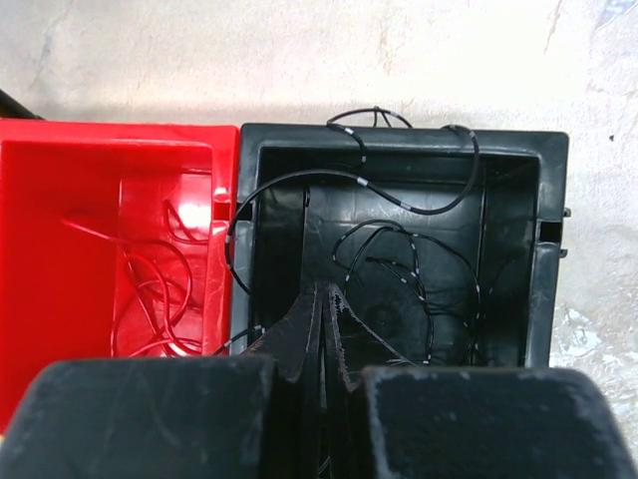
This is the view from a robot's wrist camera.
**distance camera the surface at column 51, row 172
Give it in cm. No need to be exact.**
19

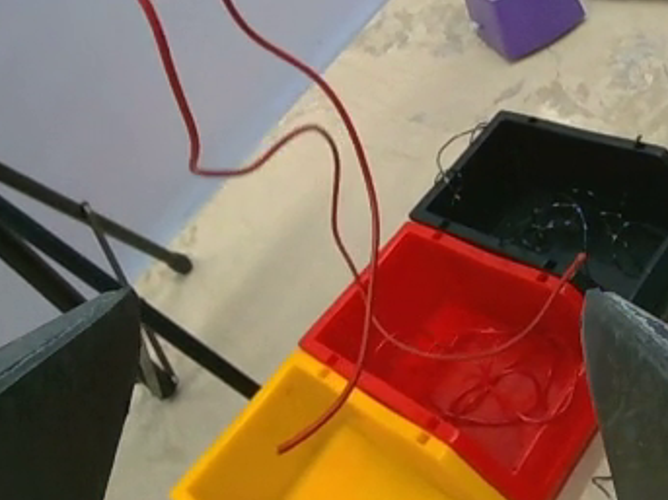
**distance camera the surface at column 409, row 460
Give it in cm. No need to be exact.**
47

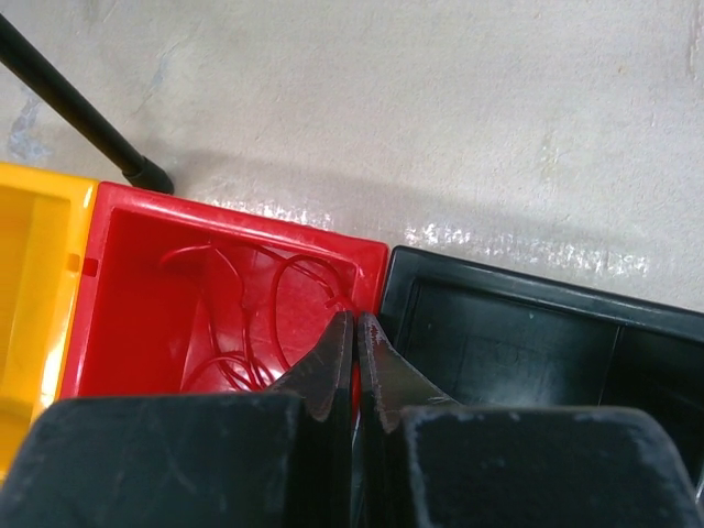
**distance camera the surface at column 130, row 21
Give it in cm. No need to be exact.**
26

